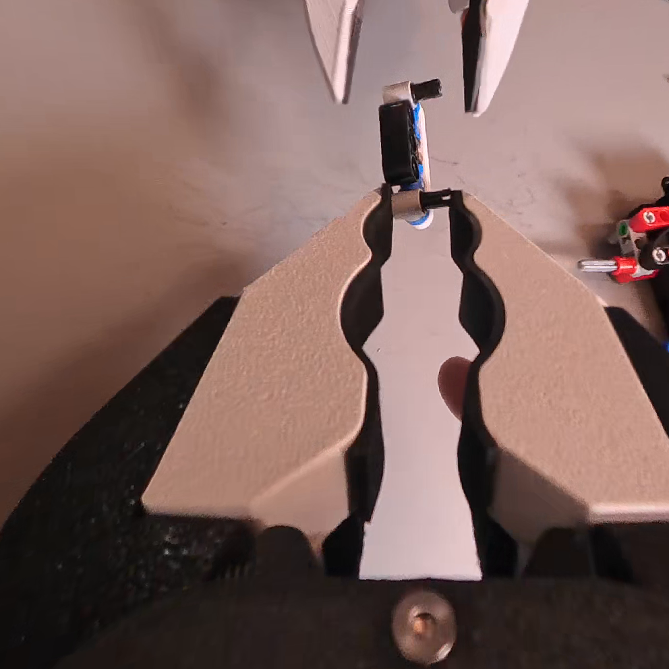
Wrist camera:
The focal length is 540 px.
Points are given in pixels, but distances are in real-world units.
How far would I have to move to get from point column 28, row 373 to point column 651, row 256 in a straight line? The distance is about 21.2 centimeters.
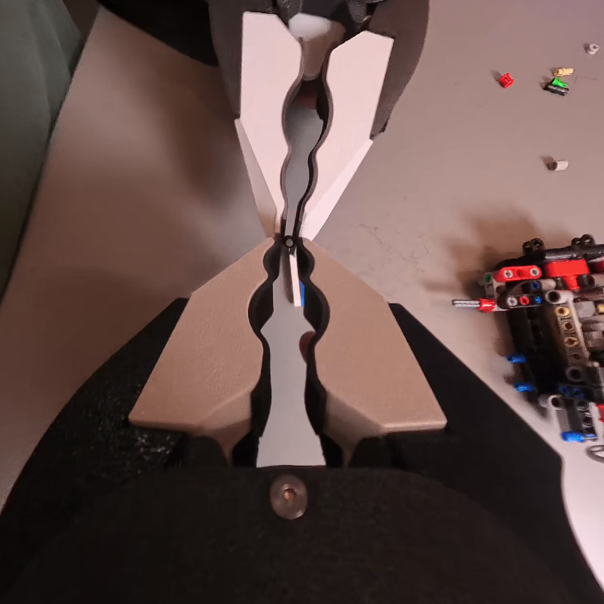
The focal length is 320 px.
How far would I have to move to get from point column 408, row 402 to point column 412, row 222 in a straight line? The distance is about 17.6 centimeters.
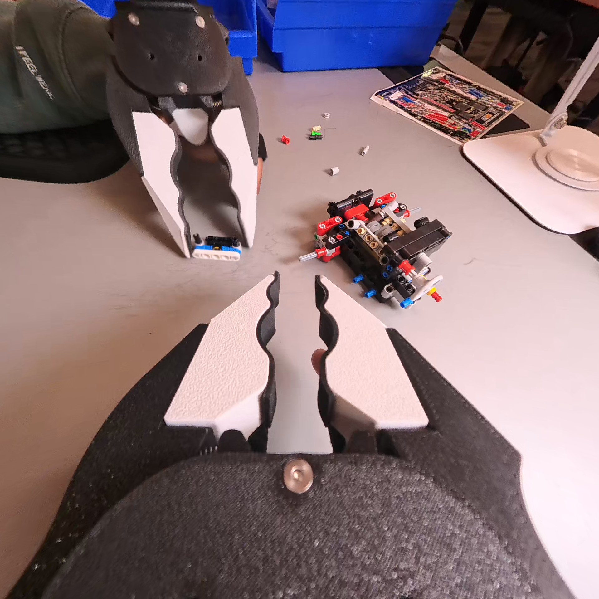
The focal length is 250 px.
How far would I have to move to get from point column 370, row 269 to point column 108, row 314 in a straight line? The distance is about 20.4 centimeters.
